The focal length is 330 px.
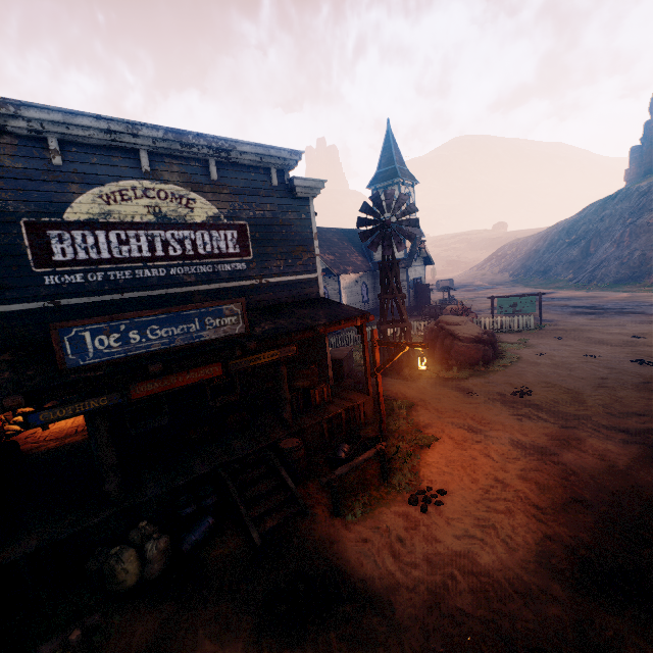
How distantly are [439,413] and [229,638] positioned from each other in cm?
839

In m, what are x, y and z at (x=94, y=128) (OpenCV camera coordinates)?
(-5.04, -4.31, 7.09)

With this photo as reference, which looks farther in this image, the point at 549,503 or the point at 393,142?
the point at 393,142

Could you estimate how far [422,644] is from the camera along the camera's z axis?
4.41 m

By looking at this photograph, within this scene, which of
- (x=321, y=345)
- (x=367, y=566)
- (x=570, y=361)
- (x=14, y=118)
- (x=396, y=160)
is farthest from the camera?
(x=396, y=160)

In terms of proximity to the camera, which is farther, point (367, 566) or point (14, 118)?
point (14, 118)

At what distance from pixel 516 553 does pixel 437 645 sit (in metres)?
2.19

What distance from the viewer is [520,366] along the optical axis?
14.8 meters

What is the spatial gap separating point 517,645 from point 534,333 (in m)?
19.9

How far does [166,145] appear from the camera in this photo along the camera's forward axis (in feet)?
26.4

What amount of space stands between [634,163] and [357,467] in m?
86.0

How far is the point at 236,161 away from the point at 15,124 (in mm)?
4598

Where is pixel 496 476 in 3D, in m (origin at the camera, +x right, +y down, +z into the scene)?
(3.95, 3.50, 7.59)

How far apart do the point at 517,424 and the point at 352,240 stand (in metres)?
31.0

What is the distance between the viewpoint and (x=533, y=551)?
5.60 metres

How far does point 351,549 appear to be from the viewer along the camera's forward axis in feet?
19.8

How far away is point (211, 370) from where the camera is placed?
23.8ft

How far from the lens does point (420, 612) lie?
4812mm

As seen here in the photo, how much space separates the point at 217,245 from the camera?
9164 millimetres

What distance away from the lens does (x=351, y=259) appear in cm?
3378

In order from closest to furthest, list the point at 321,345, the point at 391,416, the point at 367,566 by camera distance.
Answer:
the point at 367,566 < the point at 391,416 < the point at 321,345

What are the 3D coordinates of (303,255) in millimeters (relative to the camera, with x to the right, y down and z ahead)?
(-772, -2386, 10984)
